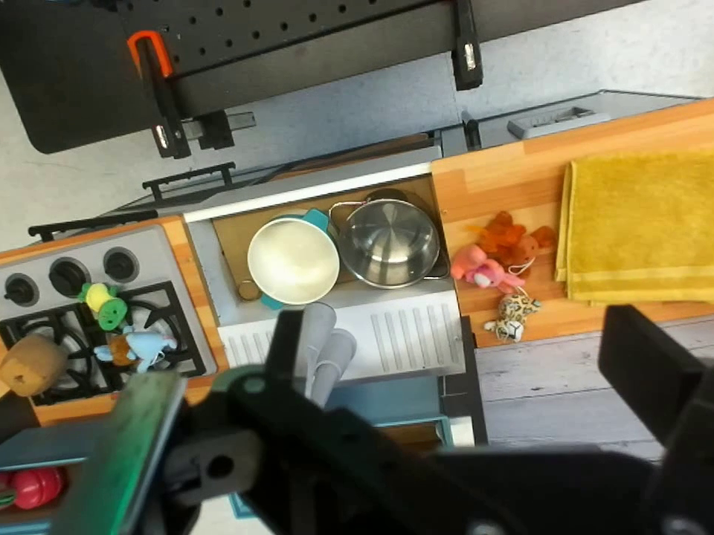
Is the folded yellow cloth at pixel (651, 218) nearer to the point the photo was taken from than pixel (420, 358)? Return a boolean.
True
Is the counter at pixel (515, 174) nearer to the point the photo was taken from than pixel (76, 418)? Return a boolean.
True
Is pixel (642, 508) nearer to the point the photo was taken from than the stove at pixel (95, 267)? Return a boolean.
True
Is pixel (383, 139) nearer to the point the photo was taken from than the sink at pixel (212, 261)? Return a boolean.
False
